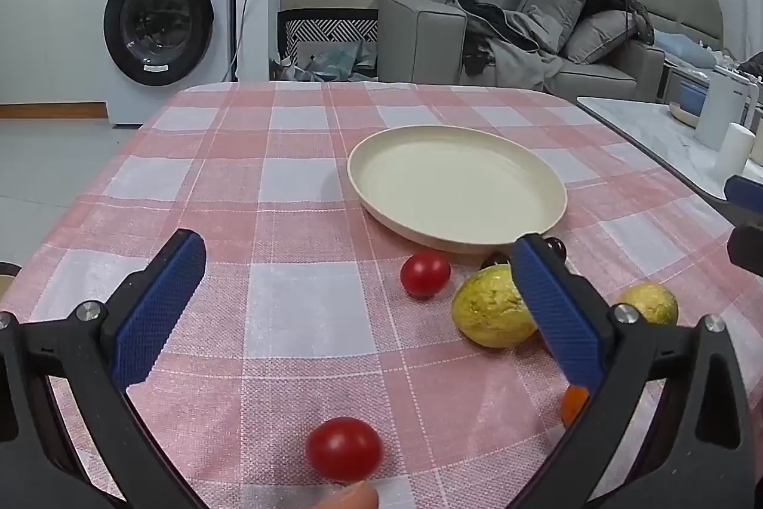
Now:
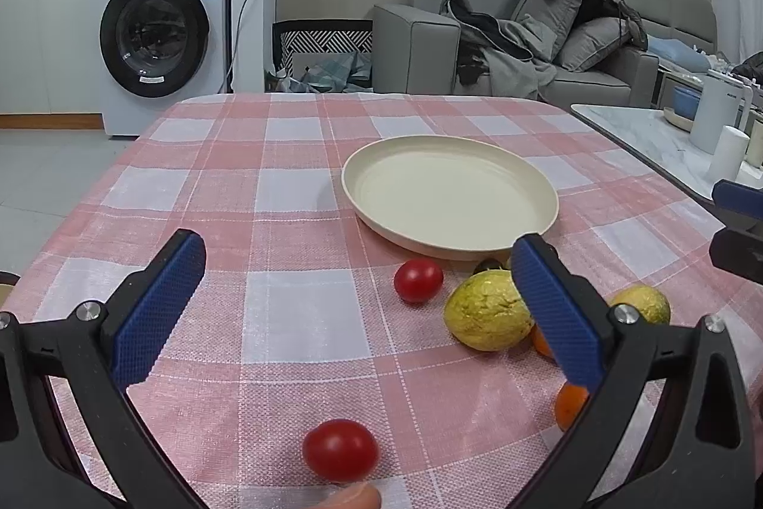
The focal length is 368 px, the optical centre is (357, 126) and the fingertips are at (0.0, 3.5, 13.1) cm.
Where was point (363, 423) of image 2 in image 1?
[367, 421]
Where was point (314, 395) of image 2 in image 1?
[318, 391]
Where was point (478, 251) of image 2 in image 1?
[486, 244]
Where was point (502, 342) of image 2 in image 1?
[510, 339]
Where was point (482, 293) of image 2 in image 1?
[491, 288]
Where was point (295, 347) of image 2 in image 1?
[299, 343]
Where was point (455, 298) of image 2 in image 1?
[462, 293]
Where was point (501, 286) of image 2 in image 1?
[510, 285]
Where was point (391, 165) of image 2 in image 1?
[397, 156]
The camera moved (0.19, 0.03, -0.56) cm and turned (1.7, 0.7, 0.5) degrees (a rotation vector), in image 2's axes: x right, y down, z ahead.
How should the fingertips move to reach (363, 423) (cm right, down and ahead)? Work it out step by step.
In image 1: (367, 421)
Lens distortion: too large to triangulate
Depth ≈ 13.5 cm
Right of the camera ≈ 0.3 cm
Down from the camera ≈ 14.4 cm
Offset = (right, down, depth) - fingertips = (0.3, 14.4, 13.5) - (0.0, 3.5, 13.1) = (0.3, 10.9, 0.4) cm
Would closing now pinch that exact spot? no
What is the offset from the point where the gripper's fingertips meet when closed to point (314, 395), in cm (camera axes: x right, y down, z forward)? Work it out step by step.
In image 1: (318, 391)
Lens distortion: too large to triangulate
Depth ≈ 15.0 cm
Right of the camera ≈ -2.2 cm
Down from the camera ≈ 13.7 cm
Offset = (right, down, depth) - fingertips = (-2.2, 13.7, 15.0) - (0.0, 3.5, 13.1) = (-2.2, 10.2, 1.9) cm
Would closing now pinch that exact spot? no
